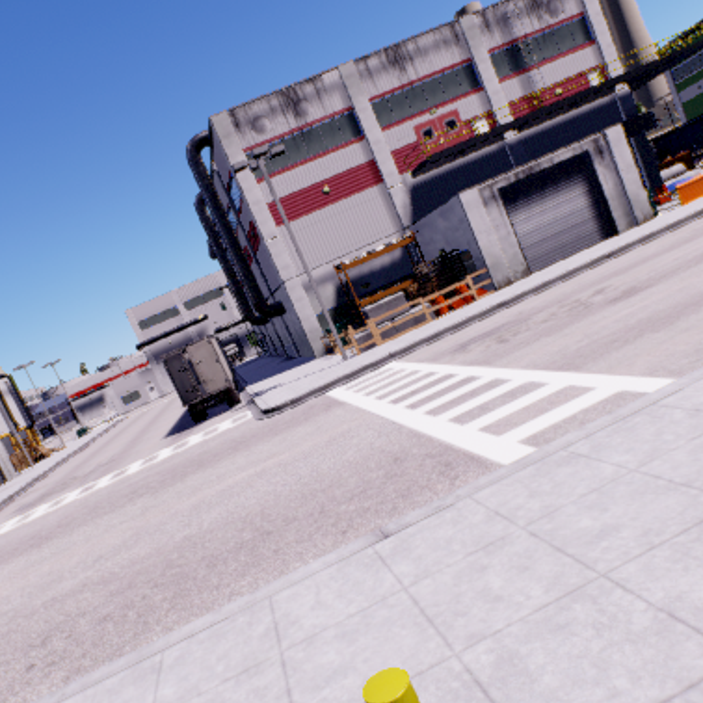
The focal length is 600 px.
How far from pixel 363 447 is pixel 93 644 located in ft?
20.5

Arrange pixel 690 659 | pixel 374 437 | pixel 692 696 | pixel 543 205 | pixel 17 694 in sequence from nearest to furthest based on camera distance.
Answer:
pixel 692 696 → pixel 690 659 → pixel 17 694 → pixel 374 437 → pixel 543 205

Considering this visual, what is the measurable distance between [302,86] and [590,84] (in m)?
18.1

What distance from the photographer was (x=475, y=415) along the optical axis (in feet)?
37.1

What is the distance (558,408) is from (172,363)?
23301 mm

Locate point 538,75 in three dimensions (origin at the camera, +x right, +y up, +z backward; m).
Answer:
(11.27, 16.81, -38.36)

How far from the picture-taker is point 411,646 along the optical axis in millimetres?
4704

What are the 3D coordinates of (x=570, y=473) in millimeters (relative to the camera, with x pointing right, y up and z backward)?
(2374, -1353, -6659)

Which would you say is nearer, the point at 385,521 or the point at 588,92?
the point at 385,521

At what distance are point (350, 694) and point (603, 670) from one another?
182 cm

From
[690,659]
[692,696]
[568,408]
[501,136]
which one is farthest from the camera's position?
[501,136]

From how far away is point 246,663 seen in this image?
17.7 feet

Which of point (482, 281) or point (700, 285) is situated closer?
point (700, 285)

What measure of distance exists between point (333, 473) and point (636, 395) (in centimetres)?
540

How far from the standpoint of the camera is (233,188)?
39.5m

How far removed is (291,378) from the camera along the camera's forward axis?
1198 inches

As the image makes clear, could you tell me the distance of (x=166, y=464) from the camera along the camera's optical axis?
21682mm

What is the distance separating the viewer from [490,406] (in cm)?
1150

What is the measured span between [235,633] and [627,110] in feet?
138

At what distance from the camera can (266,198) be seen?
34639mm

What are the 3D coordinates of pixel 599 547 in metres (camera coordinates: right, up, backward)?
(2.06, -1.65, -5.05)

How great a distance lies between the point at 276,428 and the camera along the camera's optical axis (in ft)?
62.8
